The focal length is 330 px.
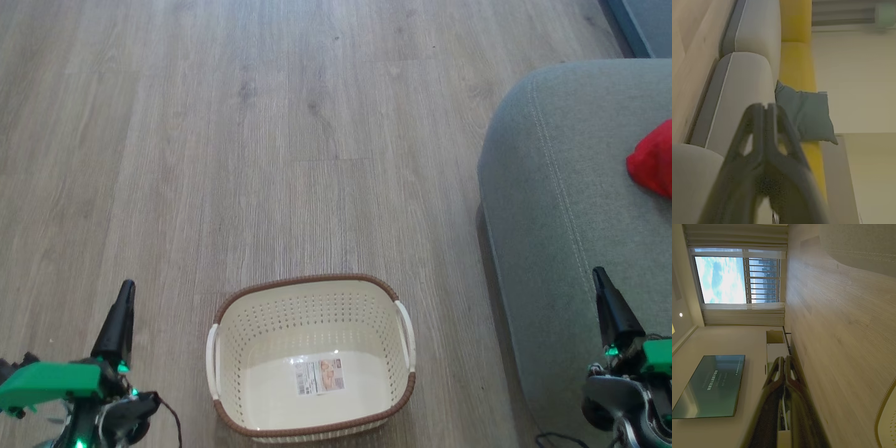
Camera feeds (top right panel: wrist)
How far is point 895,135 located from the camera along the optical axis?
9.143 feet

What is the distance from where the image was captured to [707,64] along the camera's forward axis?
1.727 m

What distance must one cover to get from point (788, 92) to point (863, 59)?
1.671m

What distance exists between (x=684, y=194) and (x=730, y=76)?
3.628 feet

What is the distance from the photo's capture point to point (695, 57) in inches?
60.65

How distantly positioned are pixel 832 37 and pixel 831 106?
52.95 inches

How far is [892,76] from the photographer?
3368mm

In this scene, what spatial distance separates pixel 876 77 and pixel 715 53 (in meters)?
1.963

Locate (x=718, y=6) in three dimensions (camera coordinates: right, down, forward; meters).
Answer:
(-0.422, -0.675, 1.980)

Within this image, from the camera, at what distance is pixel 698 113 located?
1.584 metres

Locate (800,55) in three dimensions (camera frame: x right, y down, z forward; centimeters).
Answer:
(14.2, -52.3, 290.9)

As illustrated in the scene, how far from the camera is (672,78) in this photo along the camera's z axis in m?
1.254

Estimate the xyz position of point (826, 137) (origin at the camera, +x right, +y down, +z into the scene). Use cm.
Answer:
(27.5, 15.9, 216.2)

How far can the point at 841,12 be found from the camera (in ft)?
13.343

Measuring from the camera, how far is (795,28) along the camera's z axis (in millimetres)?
3054

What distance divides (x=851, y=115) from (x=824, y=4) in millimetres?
1769

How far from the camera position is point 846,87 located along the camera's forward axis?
3204 mm
